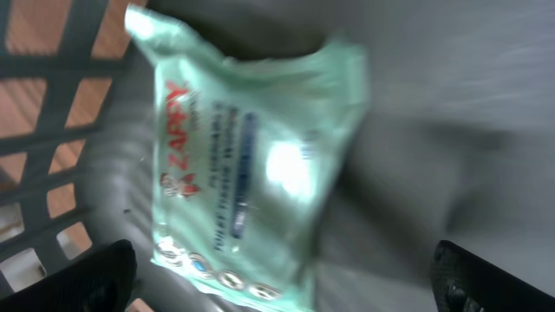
vertical gripper-frame offset to the green packet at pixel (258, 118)? I need it in cm.
4.4 up

What's the approach-axis offset to the green packet from the fingertips? I need it in cm.
1.3

how much do we shift the wrist sideways to center the fingers on the green packet
I need it in cm.
0.5 left

